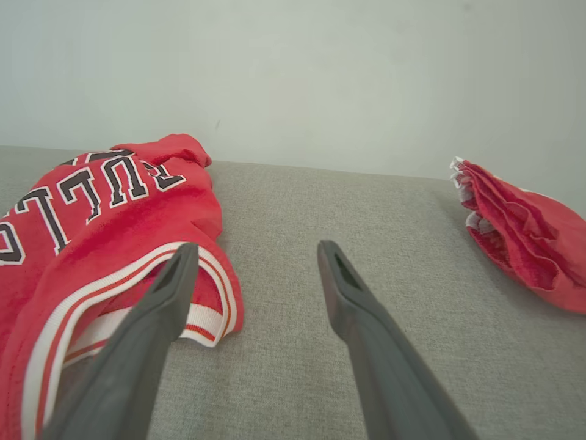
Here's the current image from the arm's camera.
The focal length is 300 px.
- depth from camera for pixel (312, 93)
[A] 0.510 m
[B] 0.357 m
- A
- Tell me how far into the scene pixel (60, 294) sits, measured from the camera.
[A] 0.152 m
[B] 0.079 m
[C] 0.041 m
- A
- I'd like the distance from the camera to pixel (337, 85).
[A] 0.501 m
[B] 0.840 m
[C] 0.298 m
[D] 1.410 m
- A
